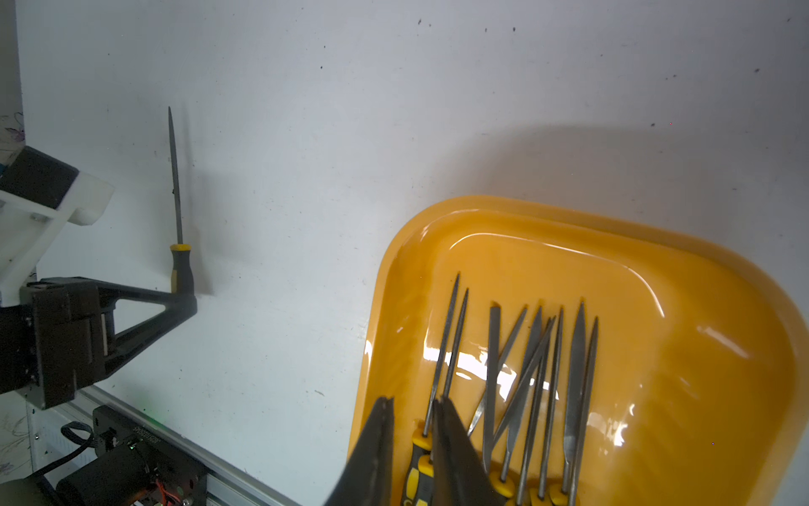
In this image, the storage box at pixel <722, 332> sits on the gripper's right.
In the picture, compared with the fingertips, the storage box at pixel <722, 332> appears higher.
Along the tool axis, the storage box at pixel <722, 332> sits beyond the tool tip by 4.3 cm.
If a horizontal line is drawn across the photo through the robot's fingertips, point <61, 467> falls below it.
